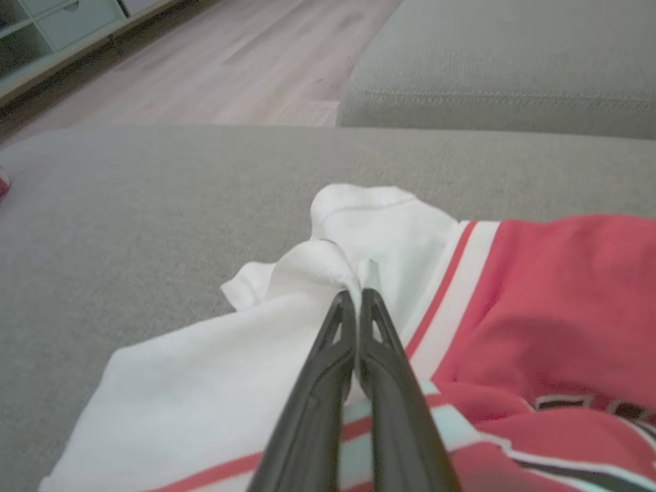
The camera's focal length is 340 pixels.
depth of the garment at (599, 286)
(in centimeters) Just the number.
11
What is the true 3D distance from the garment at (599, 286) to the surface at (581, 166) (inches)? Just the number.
5
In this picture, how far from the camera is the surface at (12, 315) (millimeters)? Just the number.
205
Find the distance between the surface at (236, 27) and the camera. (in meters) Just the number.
1.98
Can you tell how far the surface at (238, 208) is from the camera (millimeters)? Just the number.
227
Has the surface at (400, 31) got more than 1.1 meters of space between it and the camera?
nope
